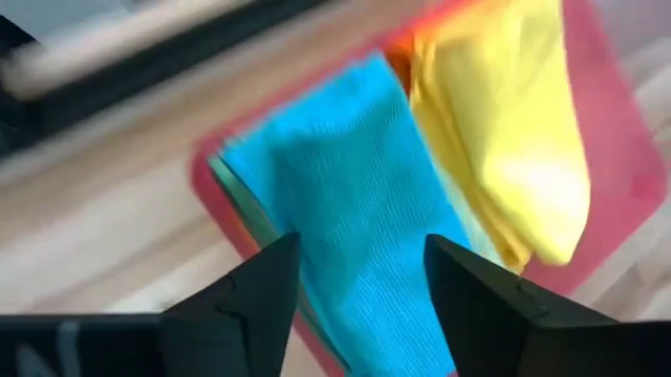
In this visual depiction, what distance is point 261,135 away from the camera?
142 mm

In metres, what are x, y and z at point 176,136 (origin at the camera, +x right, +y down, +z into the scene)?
(-0.093, -0.032, 0.195)

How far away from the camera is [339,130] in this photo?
15.1 cm

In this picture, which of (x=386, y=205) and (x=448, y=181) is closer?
(x=386, y=205)

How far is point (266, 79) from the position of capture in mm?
211

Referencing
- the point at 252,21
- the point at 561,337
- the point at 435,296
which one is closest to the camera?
the point at 561,337

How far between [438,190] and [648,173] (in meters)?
0.288

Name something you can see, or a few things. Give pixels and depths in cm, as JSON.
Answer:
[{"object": "folded teal microfiber towel", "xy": [336, 199], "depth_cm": 15.2}]

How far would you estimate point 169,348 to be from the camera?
0.035m

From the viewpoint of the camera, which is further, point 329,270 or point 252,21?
point 252,21

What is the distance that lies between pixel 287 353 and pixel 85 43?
8.36 inches

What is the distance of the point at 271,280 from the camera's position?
0.073m

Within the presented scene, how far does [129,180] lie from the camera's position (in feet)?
0.617

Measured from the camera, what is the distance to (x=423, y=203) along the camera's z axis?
0.161m

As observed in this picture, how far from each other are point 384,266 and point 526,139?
4.48 inches

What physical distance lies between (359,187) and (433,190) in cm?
3.7

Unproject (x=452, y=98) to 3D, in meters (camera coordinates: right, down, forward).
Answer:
(0.061, -0.049, 0.180)

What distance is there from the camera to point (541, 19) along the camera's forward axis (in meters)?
0.207
